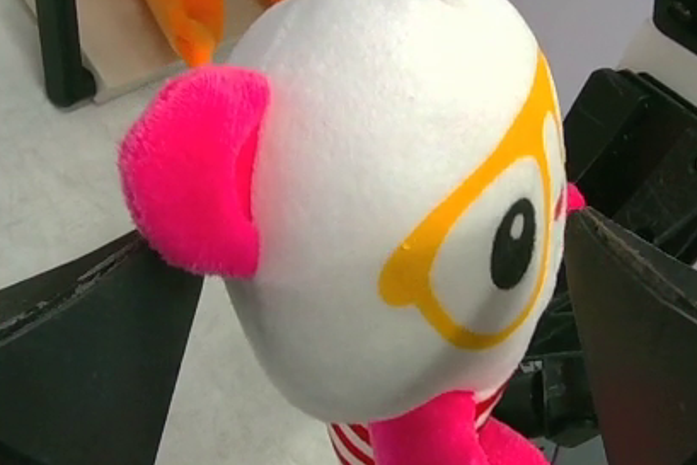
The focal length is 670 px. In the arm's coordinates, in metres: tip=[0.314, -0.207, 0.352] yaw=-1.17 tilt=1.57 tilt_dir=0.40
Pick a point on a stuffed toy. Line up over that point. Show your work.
Stuffed toy: pixel (363, 172)
Spot straight below the gripper: (388, 219)
Gap right in the picture ≈ -0.024 m
Gap up in the picture ≈ -0.007 m, ignoring height (the point only appears above the landing spot because of the viewpoint)
Picture right, in the arm's axes = (cos(yaw), sin(yaw)) = (cos(-1.17), sin(-1.17)) = (0.390, -0.921)
Picture up, in the arm's axes = (-sin(yaw), cos(yaw)) = (0.921, 0.390)
Move = gap right × picture right + gap up × picture up = -0.024 × (0.390, -0.921) + (-0.007) × (0.921, 0.390) = (-0.016, 0.019) m
New position = tip + move = (0.314, -0.207) + (-0.016, 0.019) = (0.298, -0.188) m
Length of the move = √((-0.016)² + 0.019²) = 0.025 m
Lined up already (within 0.02 m)? 0.025 ≥ 0.02, so no
